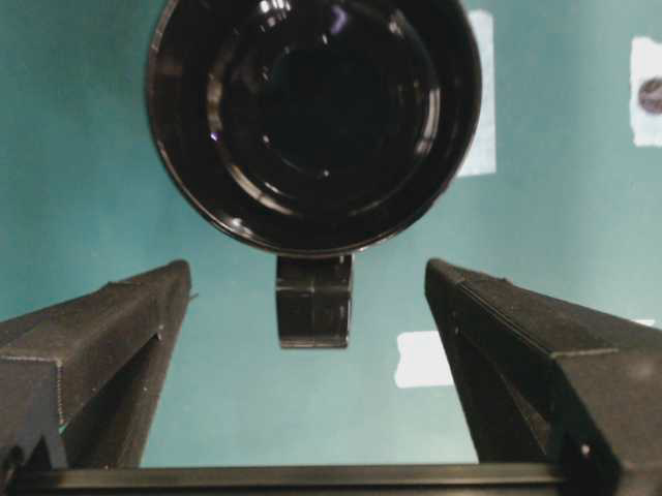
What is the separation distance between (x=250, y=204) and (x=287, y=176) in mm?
23

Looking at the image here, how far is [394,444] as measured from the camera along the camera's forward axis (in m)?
0.232

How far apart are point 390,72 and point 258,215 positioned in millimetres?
61

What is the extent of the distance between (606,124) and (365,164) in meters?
0.078

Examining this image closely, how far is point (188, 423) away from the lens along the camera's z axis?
0.777ft

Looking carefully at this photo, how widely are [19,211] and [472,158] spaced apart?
157mm

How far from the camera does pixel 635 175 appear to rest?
8.34 inches

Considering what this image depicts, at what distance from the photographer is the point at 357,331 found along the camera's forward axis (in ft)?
0.745

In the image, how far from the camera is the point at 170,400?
0.236 m

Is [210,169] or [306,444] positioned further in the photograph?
[306,444]

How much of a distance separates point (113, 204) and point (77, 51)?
2.06 inches

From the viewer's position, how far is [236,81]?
0.199 m

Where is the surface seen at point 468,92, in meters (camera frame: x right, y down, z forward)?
(0.035, -0.035, 0.154)

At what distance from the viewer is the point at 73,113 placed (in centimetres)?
22.3

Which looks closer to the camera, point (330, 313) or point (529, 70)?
point (330, 313)

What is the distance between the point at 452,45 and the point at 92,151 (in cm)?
12.9

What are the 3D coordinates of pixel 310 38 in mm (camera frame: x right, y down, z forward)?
(-3, -63, 203)

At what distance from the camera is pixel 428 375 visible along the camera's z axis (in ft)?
0.746

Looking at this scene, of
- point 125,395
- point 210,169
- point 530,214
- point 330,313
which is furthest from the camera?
point 530,214

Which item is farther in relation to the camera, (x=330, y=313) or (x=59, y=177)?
(x=59, y=177)

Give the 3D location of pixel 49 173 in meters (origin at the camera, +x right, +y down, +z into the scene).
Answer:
(-0.093, -0.024, 0.227)

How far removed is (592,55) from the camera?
20.7 centimetres

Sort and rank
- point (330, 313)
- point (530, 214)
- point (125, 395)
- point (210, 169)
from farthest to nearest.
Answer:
point (530, 214), point (210, 169), point (330, 313), point (125, 395)
